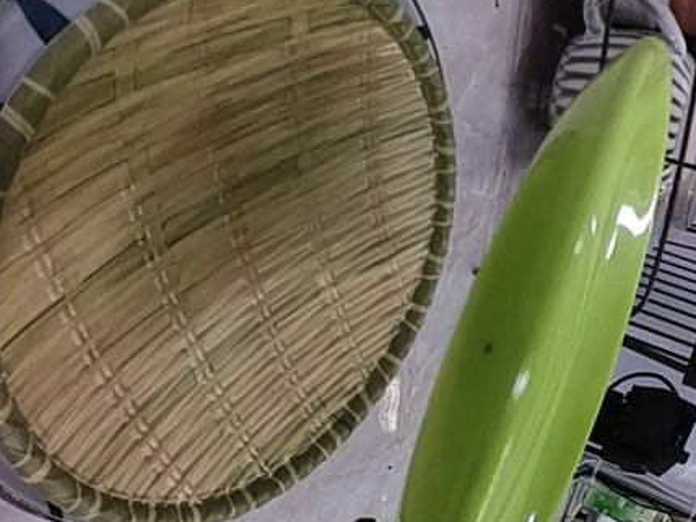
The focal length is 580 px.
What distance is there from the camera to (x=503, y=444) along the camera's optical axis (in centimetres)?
6.3

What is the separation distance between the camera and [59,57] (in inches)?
3.78

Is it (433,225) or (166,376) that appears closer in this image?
(166,376)

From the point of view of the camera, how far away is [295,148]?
0.168 m

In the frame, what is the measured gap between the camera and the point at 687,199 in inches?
16.33

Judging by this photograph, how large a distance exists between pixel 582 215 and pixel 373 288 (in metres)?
0.152

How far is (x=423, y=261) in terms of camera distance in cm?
22.5

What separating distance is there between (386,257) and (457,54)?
0.390 ft

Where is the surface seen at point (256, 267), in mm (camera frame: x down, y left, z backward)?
(2, 28, -173)

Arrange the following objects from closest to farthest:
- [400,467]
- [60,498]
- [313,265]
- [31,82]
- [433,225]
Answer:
1. [31,82]
2. [60,498]
3. [313,265]
4. [433,225]
5. [400,467]

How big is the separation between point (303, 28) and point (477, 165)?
0.182 m

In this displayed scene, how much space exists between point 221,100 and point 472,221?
21.2 centimetres

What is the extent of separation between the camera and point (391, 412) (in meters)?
0.326

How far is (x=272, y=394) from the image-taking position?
7.52 inches

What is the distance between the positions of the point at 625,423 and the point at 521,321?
0.549 metres

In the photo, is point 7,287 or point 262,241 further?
point 262,241

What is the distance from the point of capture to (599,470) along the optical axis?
2.674 feet

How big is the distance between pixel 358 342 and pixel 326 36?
4.42 inches

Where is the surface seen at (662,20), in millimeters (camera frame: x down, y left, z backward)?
(-125, -160, -247)

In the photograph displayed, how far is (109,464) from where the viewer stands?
0.461ft

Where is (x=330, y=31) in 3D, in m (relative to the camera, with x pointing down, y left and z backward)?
(-0.065, 0.005, -0.154)

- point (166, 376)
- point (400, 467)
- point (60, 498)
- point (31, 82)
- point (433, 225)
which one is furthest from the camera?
point (400, 467)
